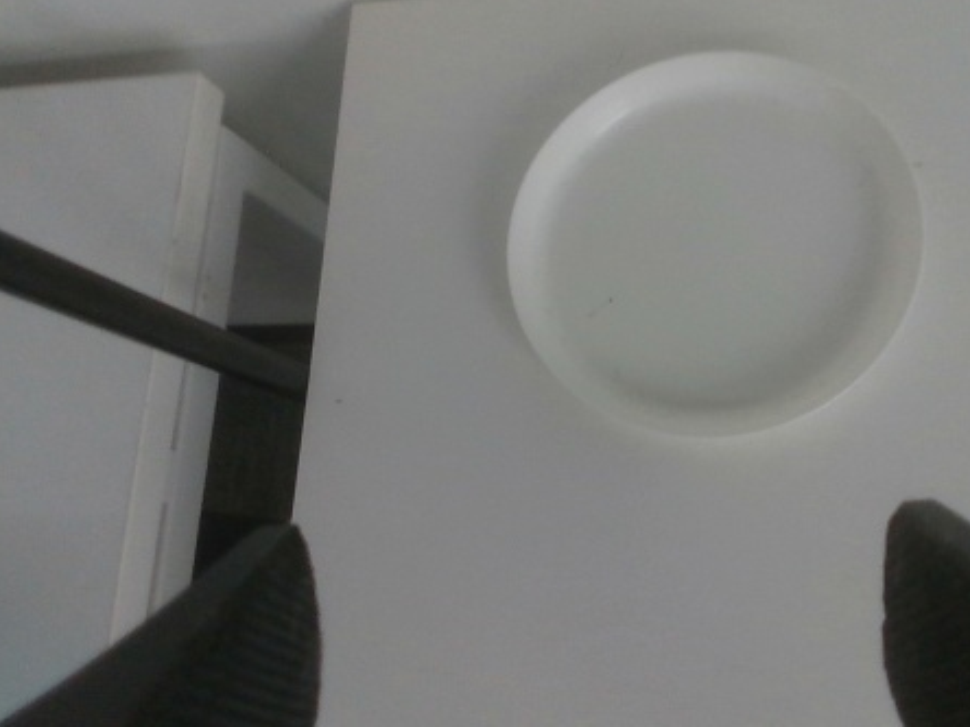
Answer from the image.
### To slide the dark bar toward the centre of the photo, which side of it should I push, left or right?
left

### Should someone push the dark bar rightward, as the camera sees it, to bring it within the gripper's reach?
yes

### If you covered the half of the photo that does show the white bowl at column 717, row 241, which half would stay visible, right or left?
left

